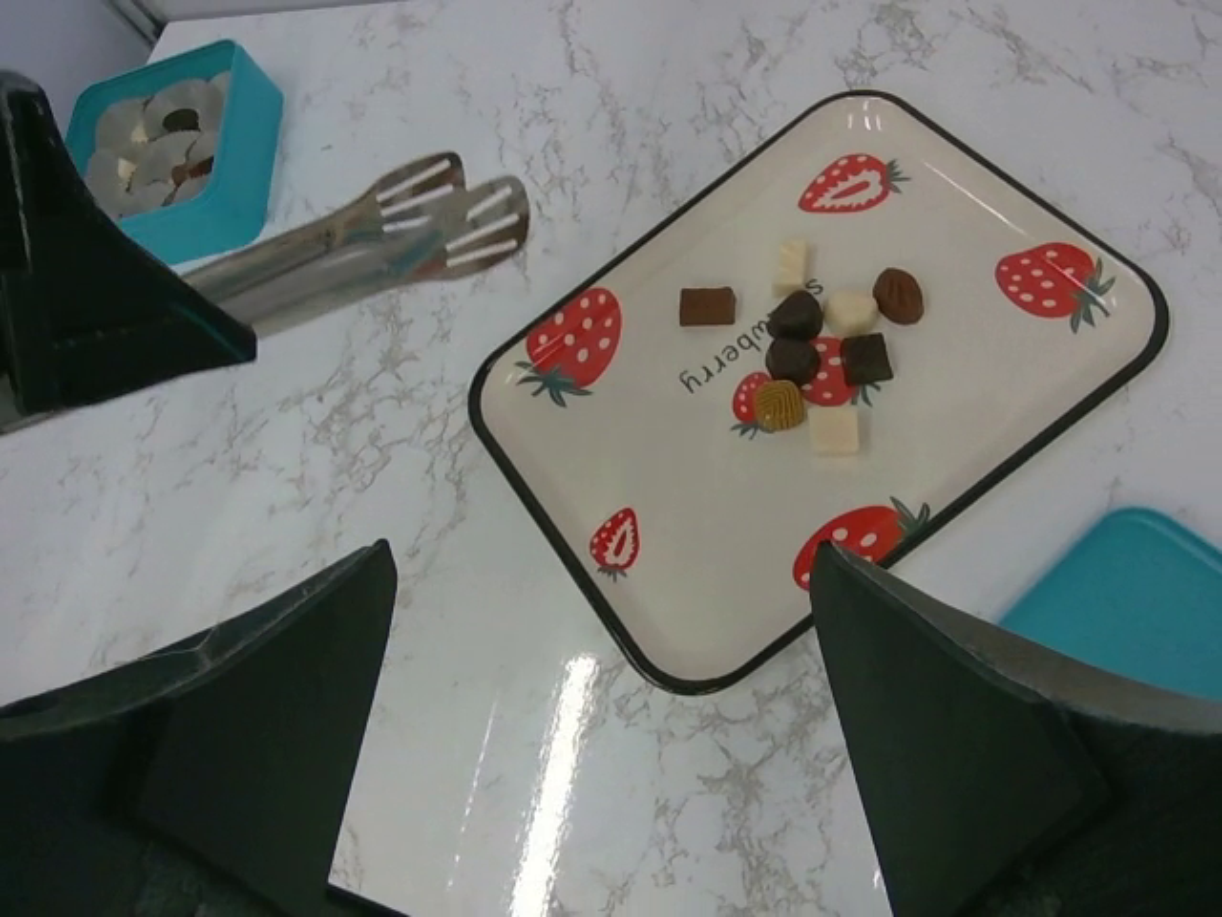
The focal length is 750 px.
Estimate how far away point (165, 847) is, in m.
0.073
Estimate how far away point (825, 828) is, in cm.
37.0
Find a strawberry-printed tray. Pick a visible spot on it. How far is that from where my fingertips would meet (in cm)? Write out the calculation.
Where the fingertips would meet: pixel (598, 564), depth ≈ 14.9 cm
Strawberry-printed tray: pixel (684, 514), depth ≈ 44.4 cm
Forward = object depth - fingertip depth = 44.4 - 14.9 = 29.5 cm
Right of the fingertips ≈ 4.7 cm
Down from the fingertips ≈ 1.2 cm
Total distance = √(forward² + right² + down²) = √(29.5² + 4.7² + 1.2²) = 29.9 cm
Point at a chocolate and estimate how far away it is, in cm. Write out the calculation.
Position in the image: (791, 362)
Opposite edges: (766, 354), (818, 367)
Span in pixels = √((818 - 766)² + (367 - 354)²) = 54 px
True span ≈ 3.2 cm
Distance from the camera = focal length · true span / span in pixels = 750 · 3.2 / 54 = 44.4 cm
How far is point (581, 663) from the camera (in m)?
0.434
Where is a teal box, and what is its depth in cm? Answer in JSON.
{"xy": [210, 224], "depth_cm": 61.2}
